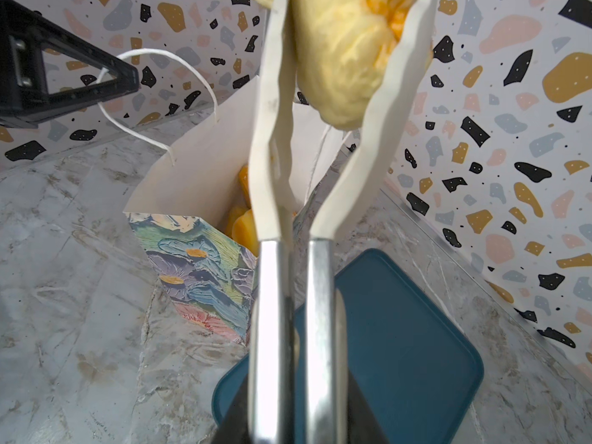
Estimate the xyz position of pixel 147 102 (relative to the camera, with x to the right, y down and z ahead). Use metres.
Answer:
(-0.334, -0.253, 0.646)

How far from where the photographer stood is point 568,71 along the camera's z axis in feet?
1.23

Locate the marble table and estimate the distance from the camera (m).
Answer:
(53, 275), 0.433 m

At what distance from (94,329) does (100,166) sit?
0.29 metres

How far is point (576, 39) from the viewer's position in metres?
0.36

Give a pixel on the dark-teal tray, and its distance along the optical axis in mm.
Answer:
(404, 340), 475 mm

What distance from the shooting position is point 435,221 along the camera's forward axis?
62.8cm

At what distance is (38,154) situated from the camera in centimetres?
57.5

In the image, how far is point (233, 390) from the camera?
398 millimetres

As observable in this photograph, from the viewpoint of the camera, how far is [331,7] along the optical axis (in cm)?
8.6

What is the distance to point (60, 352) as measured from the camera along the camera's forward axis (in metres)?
0.39

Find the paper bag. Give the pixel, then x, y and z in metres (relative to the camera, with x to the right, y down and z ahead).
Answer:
[202, 271], at (-0.095, 0.047, 0.292)

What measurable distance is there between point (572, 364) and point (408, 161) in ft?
1.55

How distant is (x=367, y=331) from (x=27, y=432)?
1.504 ft

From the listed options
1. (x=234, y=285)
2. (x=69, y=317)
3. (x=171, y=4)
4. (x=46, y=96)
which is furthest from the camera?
(x=171, y=4)

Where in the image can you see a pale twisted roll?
(339, 64)

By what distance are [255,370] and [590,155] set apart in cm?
54.8

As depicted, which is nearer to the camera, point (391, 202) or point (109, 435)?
point (109, 435)

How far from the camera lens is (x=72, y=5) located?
46.5 cm

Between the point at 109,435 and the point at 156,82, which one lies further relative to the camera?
the point at 156,82

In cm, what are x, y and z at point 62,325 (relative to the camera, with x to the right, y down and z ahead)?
(-32.6, 13.5, 40.3)
